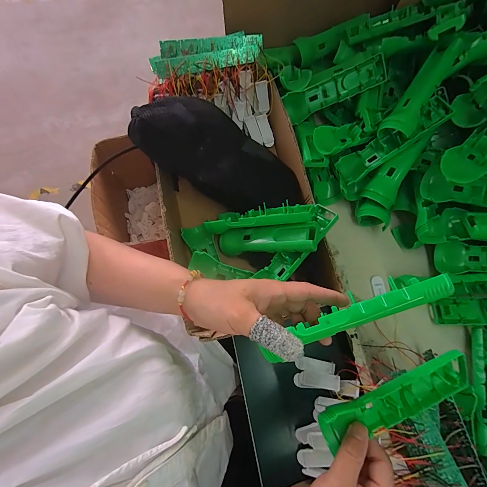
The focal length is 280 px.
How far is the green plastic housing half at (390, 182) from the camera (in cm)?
43.9
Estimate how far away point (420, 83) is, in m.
0.378
